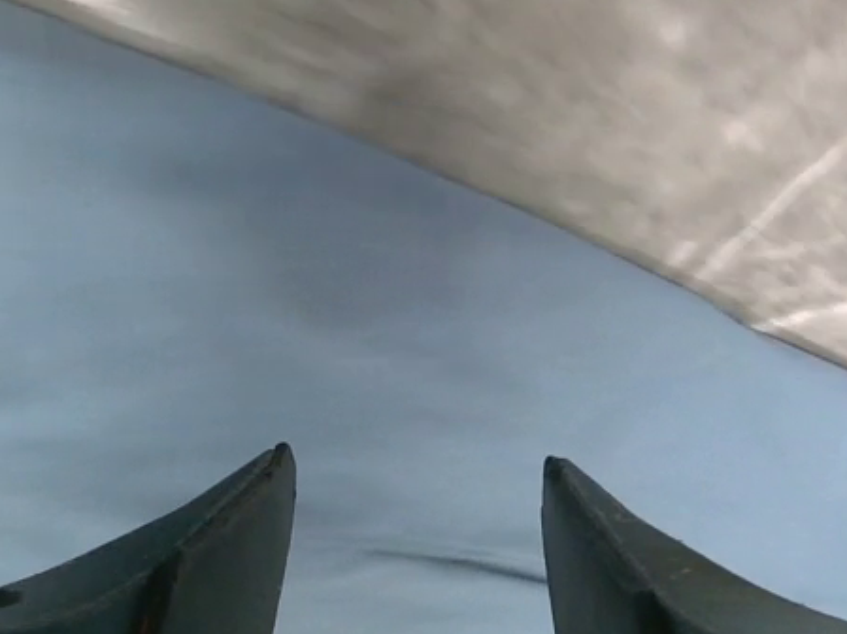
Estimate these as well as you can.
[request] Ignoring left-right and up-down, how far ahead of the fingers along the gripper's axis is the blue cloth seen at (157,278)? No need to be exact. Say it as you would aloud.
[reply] fifty-seven millimetres
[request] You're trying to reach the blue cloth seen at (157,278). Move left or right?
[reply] left
